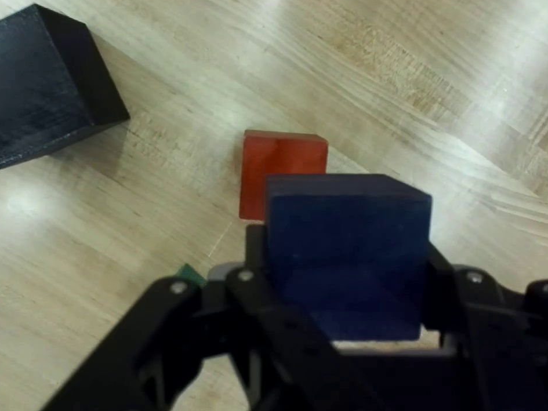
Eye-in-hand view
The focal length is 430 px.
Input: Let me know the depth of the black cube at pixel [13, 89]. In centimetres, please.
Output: 22.3 centimetres from the camera.
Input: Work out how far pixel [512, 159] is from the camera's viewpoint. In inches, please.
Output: Its depth is about 12.1 inches.
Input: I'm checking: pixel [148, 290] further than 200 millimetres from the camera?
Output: no
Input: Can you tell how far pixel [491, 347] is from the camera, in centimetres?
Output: About 9.0 centimetres from the camera.
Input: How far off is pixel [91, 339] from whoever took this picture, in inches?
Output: Close to 13.3 inches.
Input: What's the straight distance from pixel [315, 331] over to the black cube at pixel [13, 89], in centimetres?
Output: About 21.7 centimetres.
